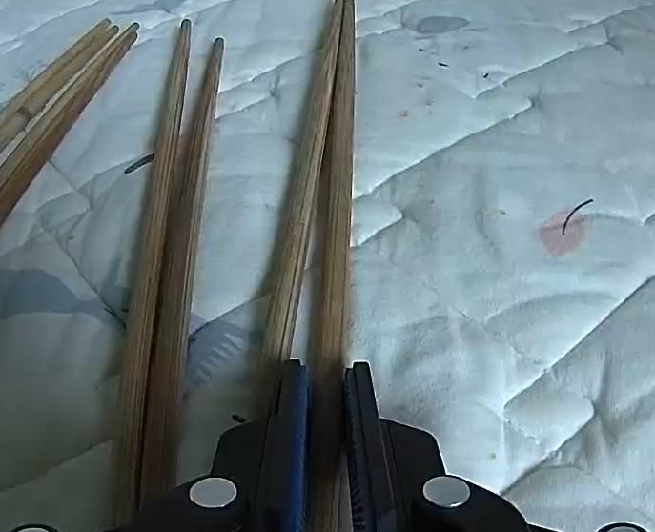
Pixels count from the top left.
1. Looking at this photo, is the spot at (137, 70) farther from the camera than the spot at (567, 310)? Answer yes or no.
Yes.
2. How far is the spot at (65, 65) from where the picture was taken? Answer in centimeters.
23
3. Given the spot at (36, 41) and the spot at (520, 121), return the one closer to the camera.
spot at (520, 121)
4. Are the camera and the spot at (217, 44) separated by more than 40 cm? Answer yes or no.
No.
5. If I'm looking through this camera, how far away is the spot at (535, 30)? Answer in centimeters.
24
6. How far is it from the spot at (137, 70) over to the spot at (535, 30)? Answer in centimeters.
17
